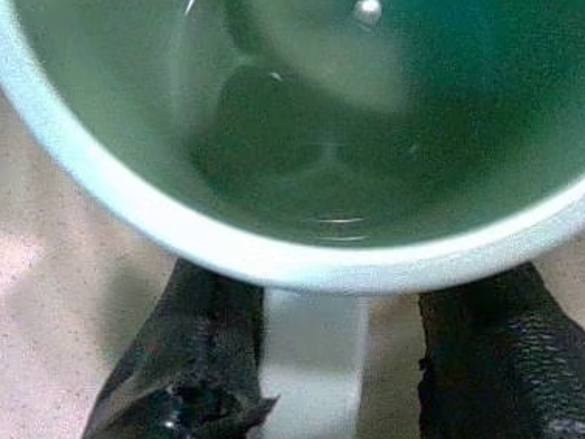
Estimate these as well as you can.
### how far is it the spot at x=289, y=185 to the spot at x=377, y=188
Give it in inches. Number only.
0.6

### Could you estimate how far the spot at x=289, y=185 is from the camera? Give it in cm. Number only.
11.7

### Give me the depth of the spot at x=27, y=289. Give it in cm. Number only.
12.1

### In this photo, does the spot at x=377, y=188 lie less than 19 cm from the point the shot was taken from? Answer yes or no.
Yes

